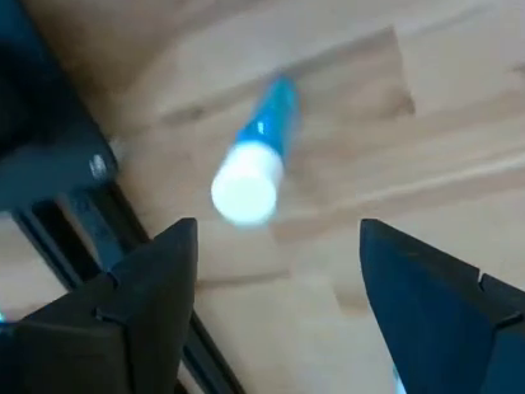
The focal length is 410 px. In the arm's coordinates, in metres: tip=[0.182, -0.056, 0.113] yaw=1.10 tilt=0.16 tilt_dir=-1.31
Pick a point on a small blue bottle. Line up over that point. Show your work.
Small blue bottle: pixel (254, 165)
Where the gripper would land: (279, 190)
Offset right in the picture ≈ -0.009 m
Offset up in the picture ≈ 0.006 m
Picture right, in the arm's axes = (cos(yaw), sin(yaw)) = (cos(1.10), sin(1.10)) = (0.454, 0.891)
Picture up, in the arm's axes = (-sin(yaw), cos(yaw)) = (-0.891, 0.454)
Move = offset right · picture right + offset up · picture up = -0.009 · (0.454, 0.891) + 0.006 · (-0.891, 0.454) = (-0.009, -0.005) m
Target = tip + move = (0.182, -0.056) + (-0.009, -0.005) = (0.173, -0.061) m
Distance to move = √((-0.009)² + (-0.005)²) = 0.010 m
Lined up already (within 0.02 m)? 0.010 < 0.02, so yes
